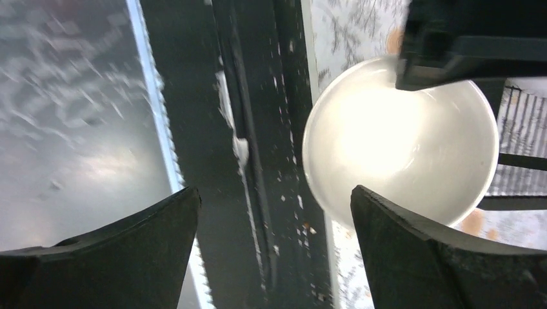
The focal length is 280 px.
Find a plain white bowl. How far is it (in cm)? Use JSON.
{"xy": [405, 143], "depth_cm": 20.7}
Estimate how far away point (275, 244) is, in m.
0.308
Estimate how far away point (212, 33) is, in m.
0.252
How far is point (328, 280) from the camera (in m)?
0.342
